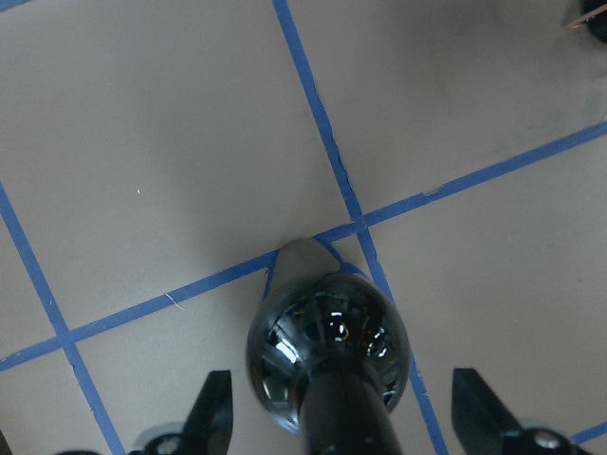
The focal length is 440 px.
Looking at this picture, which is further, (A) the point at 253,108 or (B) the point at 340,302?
(A) the point at 253,108

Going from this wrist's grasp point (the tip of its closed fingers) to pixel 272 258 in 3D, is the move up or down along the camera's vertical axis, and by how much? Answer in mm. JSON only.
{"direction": "up", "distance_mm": 35}

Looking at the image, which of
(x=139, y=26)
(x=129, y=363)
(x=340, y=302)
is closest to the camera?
(x=340, y=302)

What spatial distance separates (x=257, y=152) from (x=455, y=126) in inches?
5.99

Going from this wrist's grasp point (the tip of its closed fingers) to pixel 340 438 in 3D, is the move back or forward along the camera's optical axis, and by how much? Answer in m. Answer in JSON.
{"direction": "back", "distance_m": 0.042}

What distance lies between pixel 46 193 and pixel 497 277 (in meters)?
0.351

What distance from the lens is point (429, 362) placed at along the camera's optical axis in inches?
13.99

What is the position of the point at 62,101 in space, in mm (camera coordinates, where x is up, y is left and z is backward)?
(92, 176, -317)

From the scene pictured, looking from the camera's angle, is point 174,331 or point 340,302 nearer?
point 340,302

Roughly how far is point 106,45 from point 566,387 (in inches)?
17.66

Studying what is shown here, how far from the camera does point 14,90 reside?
31.5cm

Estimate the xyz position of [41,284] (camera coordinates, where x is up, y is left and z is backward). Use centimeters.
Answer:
(-4.2, 20.0, -33.1)

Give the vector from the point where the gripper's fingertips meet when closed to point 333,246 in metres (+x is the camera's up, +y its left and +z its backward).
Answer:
(0.044, -0.009, -0.180)

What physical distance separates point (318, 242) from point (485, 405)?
0.221 meters

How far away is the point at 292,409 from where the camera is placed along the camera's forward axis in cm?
16.8

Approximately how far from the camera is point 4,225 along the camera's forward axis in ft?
1.066

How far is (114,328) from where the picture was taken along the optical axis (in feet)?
1.109

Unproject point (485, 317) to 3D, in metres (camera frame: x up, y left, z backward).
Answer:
(-0.071, -0.144, -0.354)

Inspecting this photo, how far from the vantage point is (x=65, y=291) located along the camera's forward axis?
33.3 centimetres

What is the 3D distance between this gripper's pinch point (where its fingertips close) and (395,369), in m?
0.035

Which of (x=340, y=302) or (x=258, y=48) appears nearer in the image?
(x=340, y=302)

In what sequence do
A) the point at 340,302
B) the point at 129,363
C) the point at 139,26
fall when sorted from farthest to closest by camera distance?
the point at 129,363 → the point at 139,26 → the point at 340,302

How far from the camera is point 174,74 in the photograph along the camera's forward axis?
31.9 centimetres

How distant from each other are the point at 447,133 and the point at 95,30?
26.8 centimetres

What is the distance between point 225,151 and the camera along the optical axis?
1.075 feet

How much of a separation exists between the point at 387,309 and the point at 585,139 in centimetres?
25.7

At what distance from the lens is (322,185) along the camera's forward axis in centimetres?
33.5
